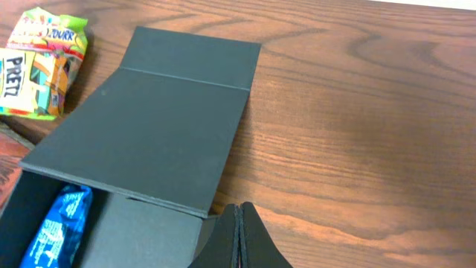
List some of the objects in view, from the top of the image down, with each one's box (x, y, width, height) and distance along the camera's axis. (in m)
1. dark gray box: [0, 28, 260, 240]; 0.261 m
2. blue snack wrapper: [20, 185, 72, 83]; 0.250 m

